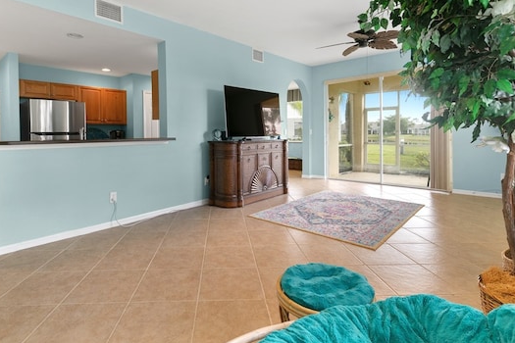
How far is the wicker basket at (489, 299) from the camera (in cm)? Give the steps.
Opposite edges: (479, 275), (501, 305)
True size ≈ 14.9 cm
Apparent size = sqrt((501 - 479)^2 + (305 - 275)^2) = 37 px
Focal length ≈ 270 px
Depth = focal length * true size / apparent size = 270 * 14.9 / 37 = 108.7 cm
